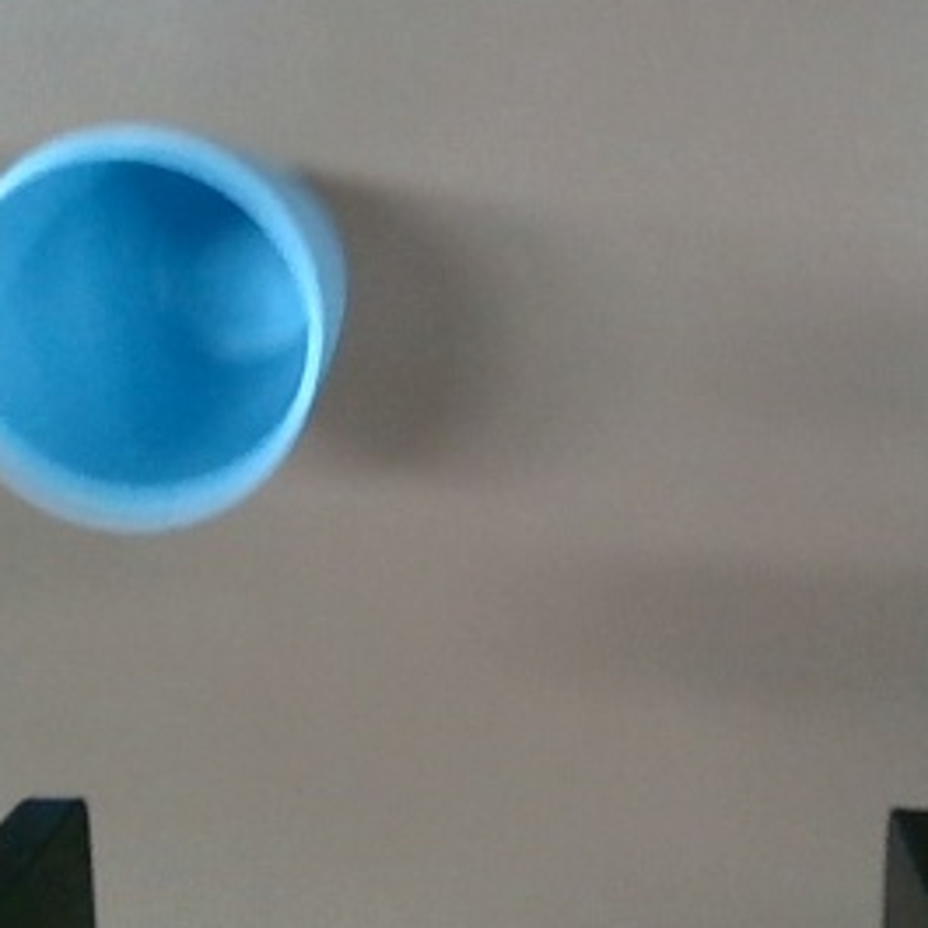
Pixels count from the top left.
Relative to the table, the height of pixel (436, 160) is 0 millimetres.
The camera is 379 millimetres above the table.
